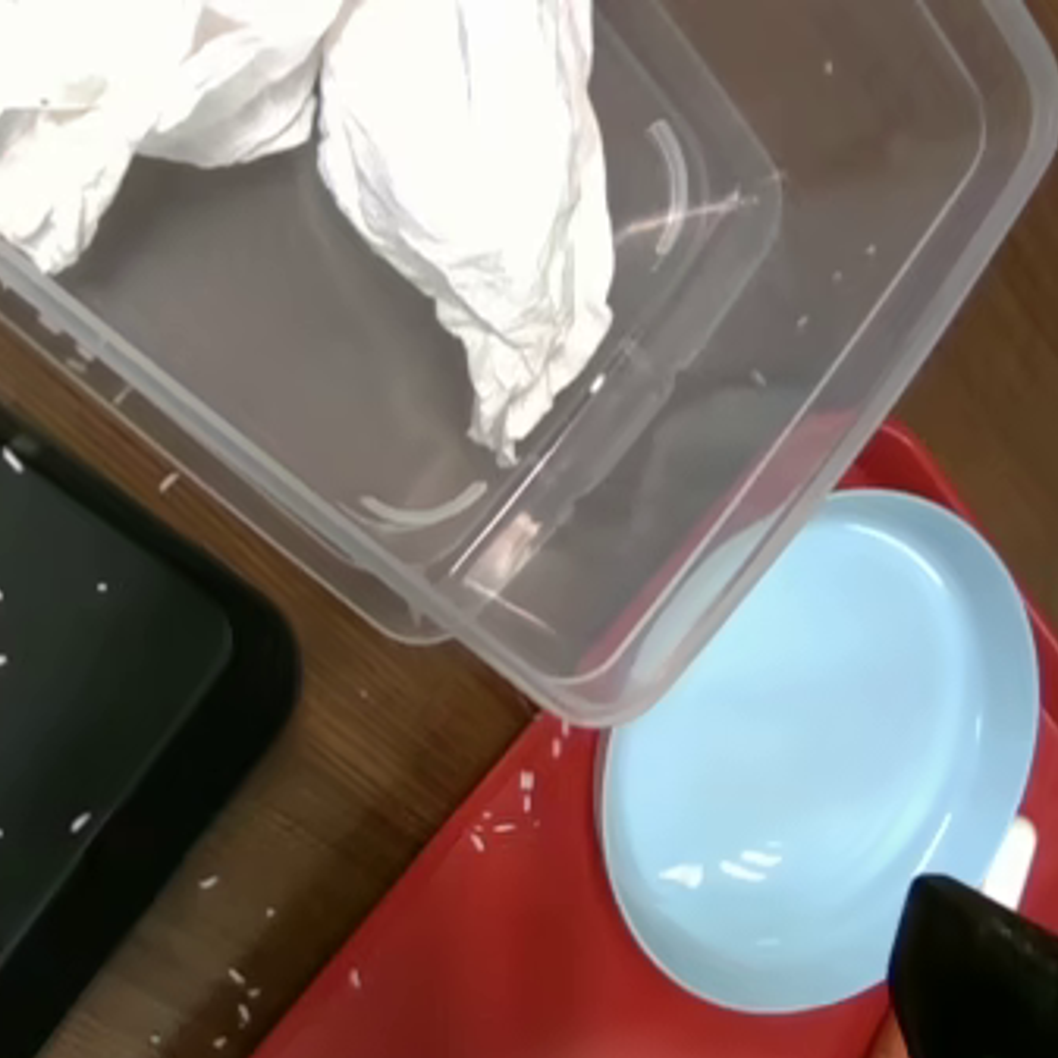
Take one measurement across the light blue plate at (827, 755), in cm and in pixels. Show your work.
True size ≈ 18.4 cm
Edges: (654, 958), (1007, 579)
Size in pixels = √((1007 − 654)² + (958 − 579)²) = 518 px
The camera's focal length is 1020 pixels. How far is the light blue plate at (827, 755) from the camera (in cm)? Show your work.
Distance = focal length × true size ÷ size in pixels = 1020 × 18.4 ÷ 518 = 36.2 cm
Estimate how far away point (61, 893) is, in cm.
28.3
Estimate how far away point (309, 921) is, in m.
0.313
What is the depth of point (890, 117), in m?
0.254
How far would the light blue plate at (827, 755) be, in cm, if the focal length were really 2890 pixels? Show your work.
Distance = focal length × true size ÷ size in pixels = 2890 × 18.4 ÷ 518 = 102.7 cm
